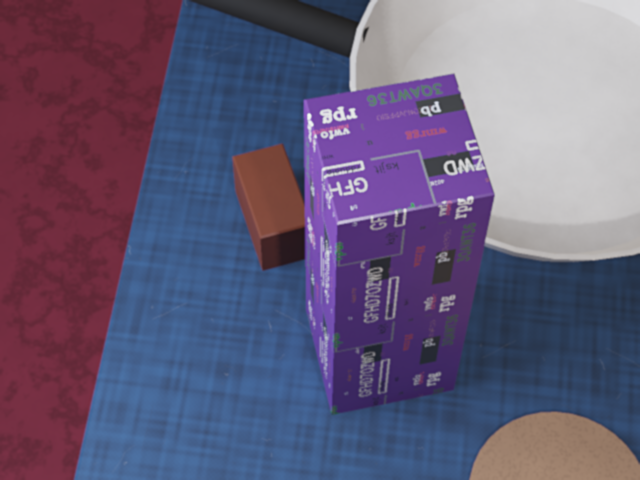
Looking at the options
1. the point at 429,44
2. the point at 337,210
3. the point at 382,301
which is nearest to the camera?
the point at 337,210

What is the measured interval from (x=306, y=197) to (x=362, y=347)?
0.078m

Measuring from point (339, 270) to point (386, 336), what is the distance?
0.079 metres

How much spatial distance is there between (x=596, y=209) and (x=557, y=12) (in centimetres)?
14.4

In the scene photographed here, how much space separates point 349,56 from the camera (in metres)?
0.820

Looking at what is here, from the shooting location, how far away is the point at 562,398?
0.746 meters

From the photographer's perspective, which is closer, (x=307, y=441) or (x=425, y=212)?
(x=425, y=212)

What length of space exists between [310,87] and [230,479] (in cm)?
25.3

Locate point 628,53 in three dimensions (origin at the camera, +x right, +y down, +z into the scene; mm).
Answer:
(189, -114, 857)

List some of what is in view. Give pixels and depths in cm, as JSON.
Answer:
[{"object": "block", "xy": [271, 205], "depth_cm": 76.1}]

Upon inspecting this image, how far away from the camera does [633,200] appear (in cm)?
80.4

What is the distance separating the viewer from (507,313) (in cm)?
77.1

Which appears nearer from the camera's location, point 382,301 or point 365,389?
point 382,301

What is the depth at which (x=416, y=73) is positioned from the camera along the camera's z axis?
2.784 ft

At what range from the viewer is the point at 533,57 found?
2.805ft

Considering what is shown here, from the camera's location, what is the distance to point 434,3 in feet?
2.816

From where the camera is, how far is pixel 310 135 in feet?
1.974

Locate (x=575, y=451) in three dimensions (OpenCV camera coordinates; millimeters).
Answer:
(133, 110, 727)
